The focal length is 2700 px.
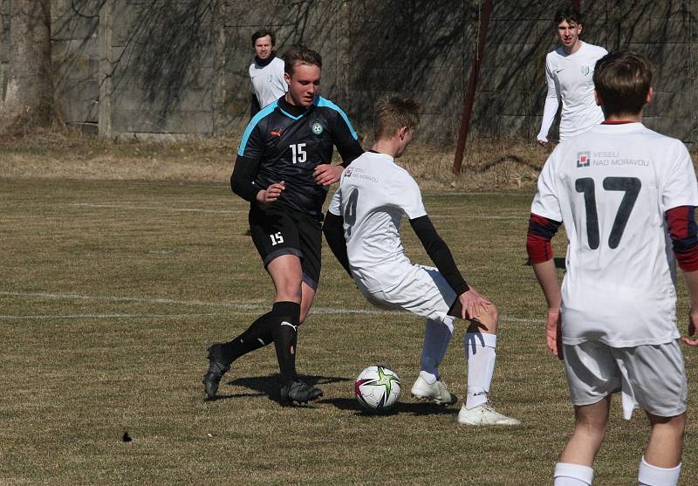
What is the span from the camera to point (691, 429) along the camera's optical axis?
1286 cm

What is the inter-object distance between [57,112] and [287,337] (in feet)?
151

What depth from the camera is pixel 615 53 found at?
30.0ft

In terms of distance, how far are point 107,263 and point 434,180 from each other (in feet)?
59.0

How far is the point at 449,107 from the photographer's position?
50031 millimetres

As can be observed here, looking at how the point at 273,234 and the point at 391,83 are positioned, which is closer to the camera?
the point at 273,234

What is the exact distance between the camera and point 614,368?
9.23 m

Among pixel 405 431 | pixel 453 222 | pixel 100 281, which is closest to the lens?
pixel 405 431

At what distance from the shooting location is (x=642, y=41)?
148 feet

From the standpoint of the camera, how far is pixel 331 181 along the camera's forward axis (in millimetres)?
14773

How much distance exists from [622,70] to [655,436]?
4.12ft

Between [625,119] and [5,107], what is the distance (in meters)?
50.9

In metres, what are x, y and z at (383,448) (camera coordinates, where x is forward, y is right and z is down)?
(12.31, 0.16, 0.94)

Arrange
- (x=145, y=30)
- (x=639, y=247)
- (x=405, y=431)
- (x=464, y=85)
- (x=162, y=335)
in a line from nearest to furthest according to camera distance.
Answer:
(x=639, y=247), (x=405, y=431), (x=162, y=335), (x=464, y=85), (x=145, y=30)

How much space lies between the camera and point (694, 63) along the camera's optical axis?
44.1 metres

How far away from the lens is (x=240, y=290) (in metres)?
23.6

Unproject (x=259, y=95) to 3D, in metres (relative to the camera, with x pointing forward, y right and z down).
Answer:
(31.89, -1.06, -1.74)

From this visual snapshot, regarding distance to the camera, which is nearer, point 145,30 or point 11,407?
point 11,407

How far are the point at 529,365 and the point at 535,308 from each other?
482 cm

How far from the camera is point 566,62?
26.8m

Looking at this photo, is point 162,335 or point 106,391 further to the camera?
point 162,335

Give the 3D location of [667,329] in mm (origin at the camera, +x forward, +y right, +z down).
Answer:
(8922, 1051, 285)

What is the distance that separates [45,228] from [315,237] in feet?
61.7
